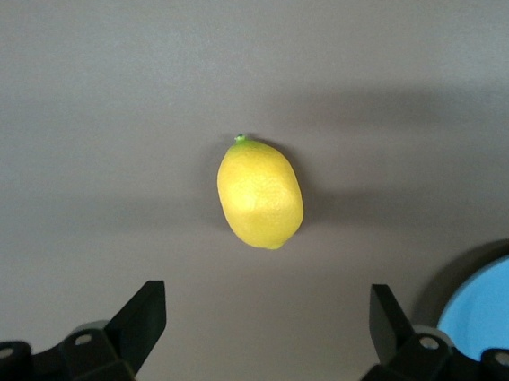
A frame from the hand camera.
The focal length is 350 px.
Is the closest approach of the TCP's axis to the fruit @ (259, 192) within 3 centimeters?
No
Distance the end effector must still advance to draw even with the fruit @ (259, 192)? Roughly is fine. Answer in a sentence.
The forward offset of the fruit @ (259, 192) from the gripper's fingertips along the approach axis is 9 centimeters.
